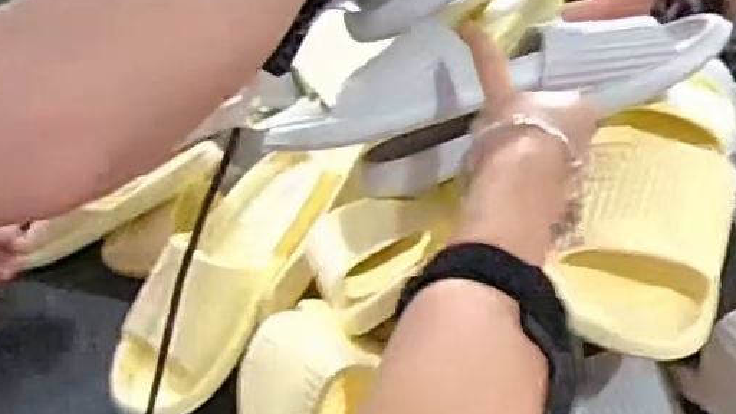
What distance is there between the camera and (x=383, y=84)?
0.553m

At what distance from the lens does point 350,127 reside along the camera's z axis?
54.8 cm

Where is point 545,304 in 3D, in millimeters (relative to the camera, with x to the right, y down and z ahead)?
(68, 37, 331)

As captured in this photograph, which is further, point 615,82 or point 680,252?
point 615,82

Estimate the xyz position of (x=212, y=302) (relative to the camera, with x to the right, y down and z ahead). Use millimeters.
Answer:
(-123, 76, 705)

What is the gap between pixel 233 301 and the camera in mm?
714

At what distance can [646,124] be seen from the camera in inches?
23.17

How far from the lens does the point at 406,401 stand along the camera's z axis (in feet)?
0.910

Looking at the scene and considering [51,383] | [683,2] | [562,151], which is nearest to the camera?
[562,151]

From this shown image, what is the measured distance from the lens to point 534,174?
0.369 meters

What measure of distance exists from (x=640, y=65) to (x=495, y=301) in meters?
0.302

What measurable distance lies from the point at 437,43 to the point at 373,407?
32.6cm

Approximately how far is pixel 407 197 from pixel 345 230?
5.7cm

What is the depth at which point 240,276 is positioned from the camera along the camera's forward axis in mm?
717

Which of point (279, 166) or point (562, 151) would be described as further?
point (279, 166)

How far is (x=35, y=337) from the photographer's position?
793mm

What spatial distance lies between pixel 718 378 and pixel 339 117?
28.4 cm

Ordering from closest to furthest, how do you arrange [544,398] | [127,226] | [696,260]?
[544,398]
[696,260]
[127,226]

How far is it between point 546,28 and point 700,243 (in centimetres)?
17.5

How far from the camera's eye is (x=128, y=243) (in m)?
0.929

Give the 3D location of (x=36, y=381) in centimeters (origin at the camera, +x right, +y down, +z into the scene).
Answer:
(-27.4, 14.5, 74.8)

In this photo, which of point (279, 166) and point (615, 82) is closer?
point (615, 82)

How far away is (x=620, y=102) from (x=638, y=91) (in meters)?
0.015
